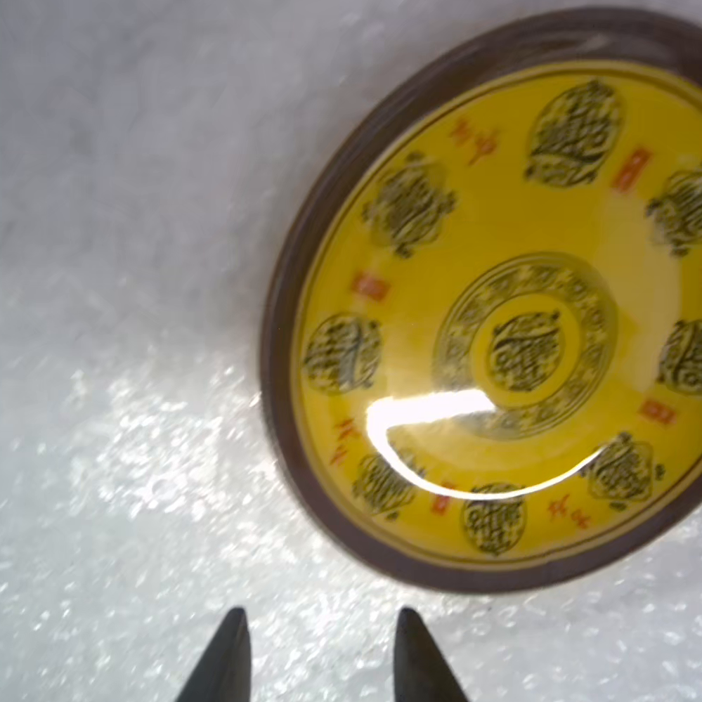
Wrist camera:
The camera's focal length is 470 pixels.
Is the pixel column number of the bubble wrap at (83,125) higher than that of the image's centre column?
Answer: No
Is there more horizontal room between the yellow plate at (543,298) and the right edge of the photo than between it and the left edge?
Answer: No
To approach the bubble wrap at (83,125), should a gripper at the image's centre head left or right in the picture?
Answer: Left
